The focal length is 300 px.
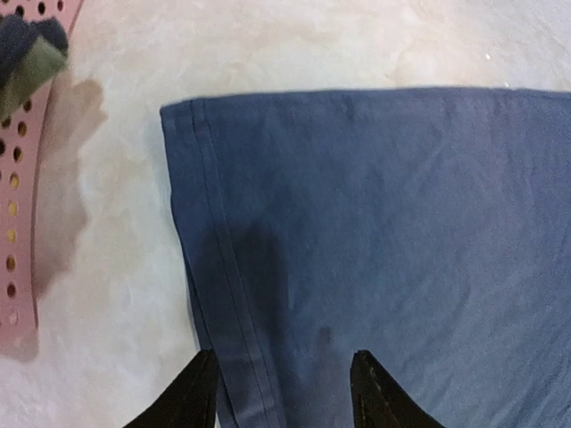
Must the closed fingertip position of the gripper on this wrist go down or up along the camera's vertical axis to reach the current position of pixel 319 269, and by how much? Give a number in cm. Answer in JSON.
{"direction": "up", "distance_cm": 2.3}

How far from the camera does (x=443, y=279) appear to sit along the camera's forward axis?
149mm

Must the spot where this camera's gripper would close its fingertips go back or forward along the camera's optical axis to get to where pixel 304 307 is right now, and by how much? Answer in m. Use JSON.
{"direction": "forward", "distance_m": 0.052}

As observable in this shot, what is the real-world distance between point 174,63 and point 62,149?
3.32 inches

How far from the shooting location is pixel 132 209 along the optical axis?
0.145 meters

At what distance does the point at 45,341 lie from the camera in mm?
134

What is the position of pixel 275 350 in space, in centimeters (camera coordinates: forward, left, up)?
(14.1, 0.4, -7.1)

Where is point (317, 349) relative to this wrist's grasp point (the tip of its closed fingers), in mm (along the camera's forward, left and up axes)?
(50, -17, -18)

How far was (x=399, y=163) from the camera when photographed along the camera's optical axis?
0.505 ft

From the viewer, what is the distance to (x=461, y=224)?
153 mm

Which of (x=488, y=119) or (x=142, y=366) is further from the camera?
(x=488, y=119)

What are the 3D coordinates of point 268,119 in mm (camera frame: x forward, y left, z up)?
(152, 8, 47)

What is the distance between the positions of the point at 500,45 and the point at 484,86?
0.054 m

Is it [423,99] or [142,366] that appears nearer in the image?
[142,366]

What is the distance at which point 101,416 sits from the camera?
132 mm

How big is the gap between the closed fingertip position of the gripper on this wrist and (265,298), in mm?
53

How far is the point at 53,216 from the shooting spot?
0.464 feet

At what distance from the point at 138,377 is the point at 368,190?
16.1cm

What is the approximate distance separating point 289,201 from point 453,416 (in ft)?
0.564

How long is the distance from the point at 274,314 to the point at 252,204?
0.055 meters

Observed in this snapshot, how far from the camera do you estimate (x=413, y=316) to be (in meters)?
0.146

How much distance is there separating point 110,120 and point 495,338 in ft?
0.875

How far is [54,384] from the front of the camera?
13.1 centimetres

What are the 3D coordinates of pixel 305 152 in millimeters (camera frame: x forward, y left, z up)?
(151, -11, 29)
